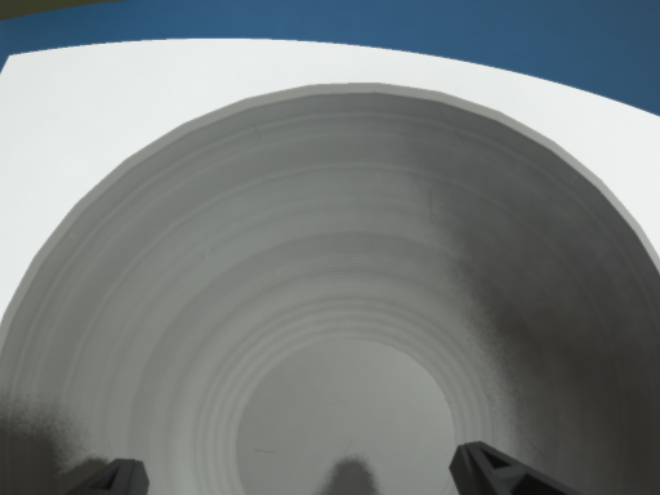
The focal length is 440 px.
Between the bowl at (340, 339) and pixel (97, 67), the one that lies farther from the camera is pixel (97, 67).
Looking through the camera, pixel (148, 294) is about 11.1 cm away.
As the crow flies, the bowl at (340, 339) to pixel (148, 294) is 6.0 cm.
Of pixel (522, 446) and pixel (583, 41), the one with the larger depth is pixel (583, 41).
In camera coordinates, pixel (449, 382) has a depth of 13.3 cm.
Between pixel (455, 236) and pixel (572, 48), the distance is 151.3 cm.
